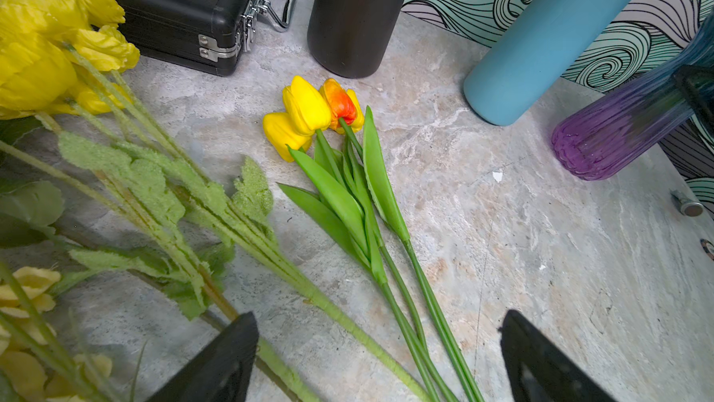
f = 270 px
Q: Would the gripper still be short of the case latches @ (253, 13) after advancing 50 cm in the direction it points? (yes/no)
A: no
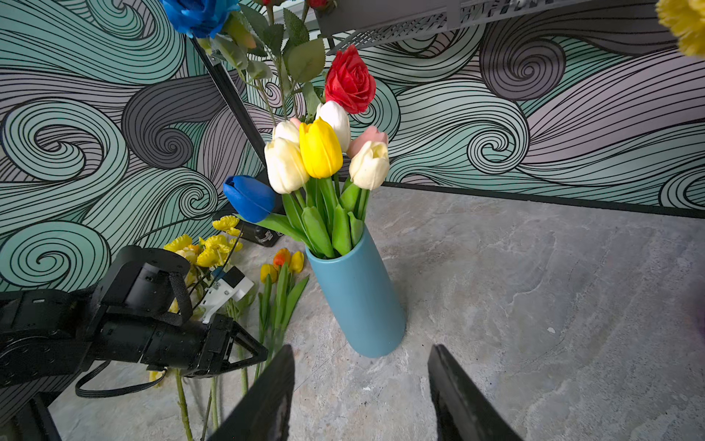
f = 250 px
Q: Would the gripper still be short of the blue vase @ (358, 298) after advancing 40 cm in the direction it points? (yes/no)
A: no
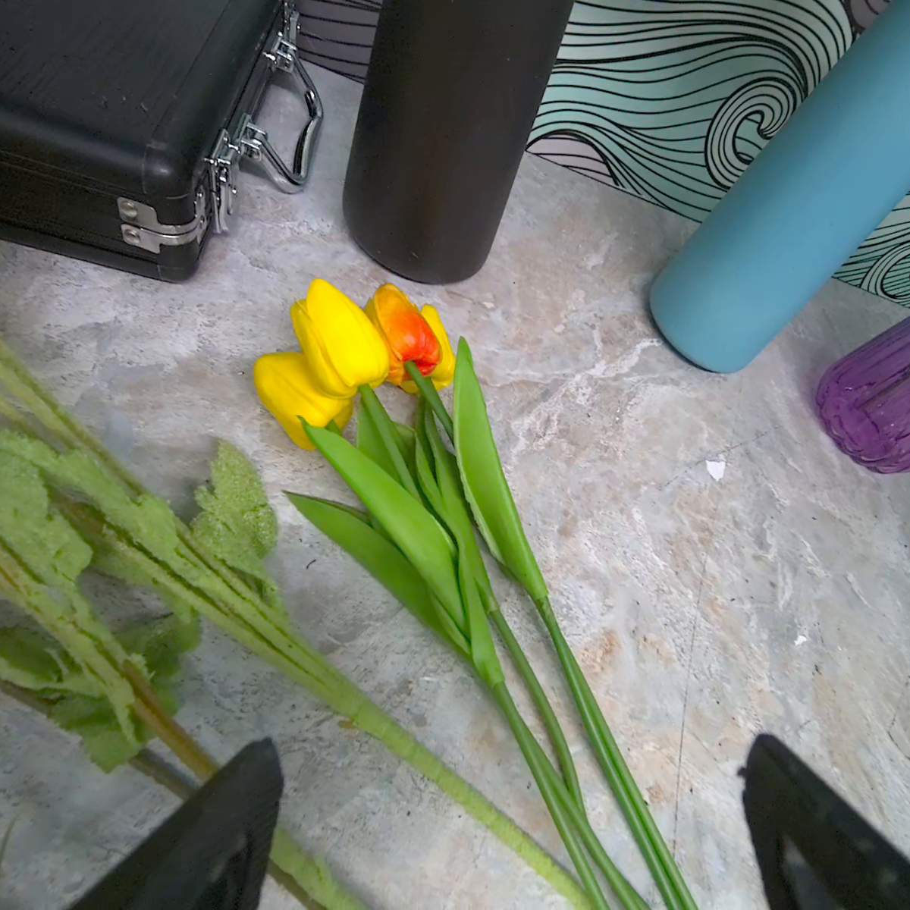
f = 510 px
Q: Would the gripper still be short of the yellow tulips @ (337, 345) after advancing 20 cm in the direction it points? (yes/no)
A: no
